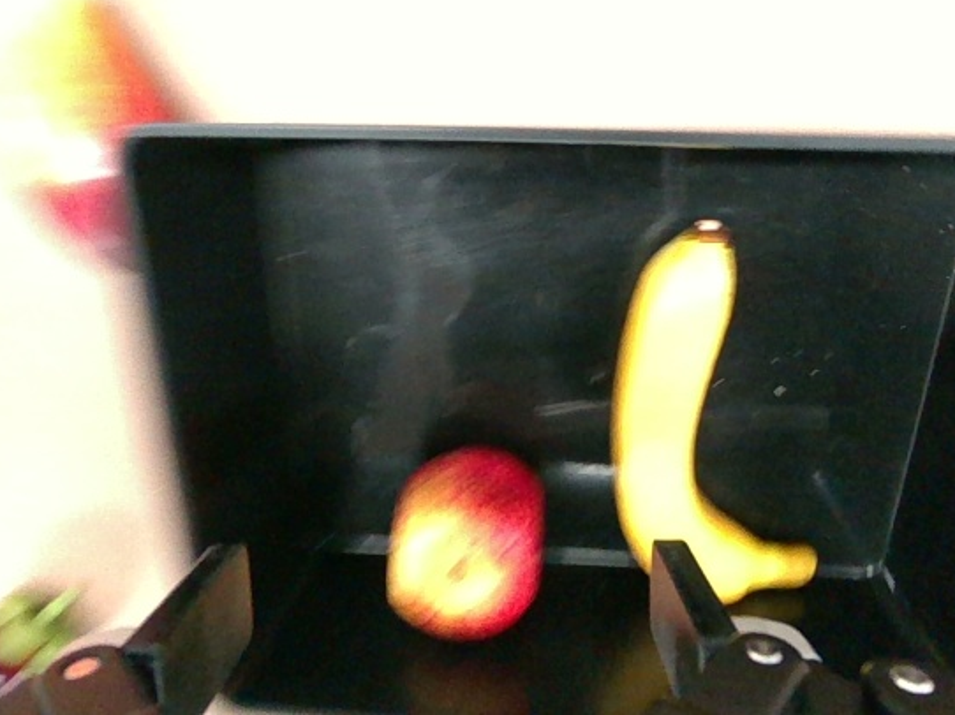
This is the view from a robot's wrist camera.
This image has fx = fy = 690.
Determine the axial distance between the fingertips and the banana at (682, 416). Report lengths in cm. about 12.6 cm
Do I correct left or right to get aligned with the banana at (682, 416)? right
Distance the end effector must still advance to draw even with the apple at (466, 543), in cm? about 12.0 cm
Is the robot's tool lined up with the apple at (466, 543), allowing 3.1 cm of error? no
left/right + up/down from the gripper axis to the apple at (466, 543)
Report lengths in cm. left: 0.3 cm, down: 5.2 cm
